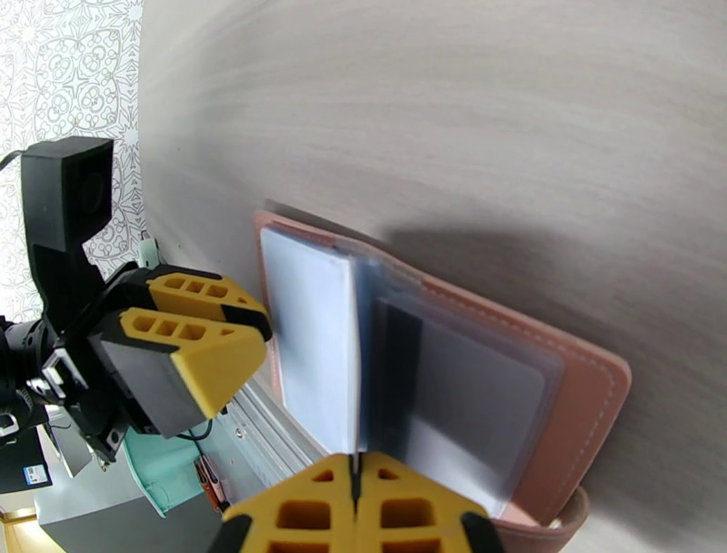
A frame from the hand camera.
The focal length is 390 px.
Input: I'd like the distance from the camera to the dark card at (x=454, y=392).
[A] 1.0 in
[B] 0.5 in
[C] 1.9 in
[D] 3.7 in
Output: D
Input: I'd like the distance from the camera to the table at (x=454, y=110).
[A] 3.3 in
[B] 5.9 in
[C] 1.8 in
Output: A
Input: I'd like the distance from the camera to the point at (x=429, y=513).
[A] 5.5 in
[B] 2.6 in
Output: B
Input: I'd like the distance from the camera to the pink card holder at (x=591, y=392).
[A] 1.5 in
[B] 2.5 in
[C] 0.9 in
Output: B
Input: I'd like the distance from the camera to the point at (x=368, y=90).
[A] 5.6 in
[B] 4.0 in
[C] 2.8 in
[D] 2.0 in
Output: B
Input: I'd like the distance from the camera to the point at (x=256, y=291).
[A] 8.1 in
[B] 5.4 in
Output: A
